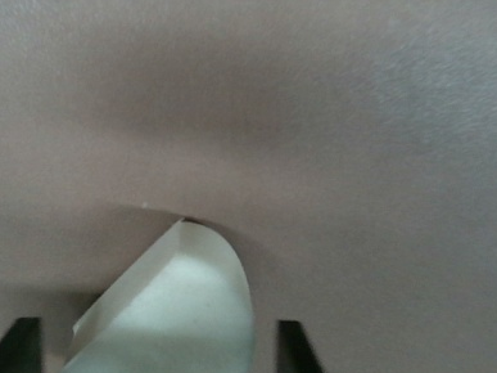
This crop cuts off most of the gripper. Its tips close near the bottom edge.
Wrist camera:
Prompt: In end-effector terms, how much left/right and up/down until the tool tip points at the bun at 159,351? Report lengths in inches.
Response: right: 0.1 and up: 0.5

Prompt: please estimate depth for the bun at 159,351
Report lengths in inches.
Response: 5.6

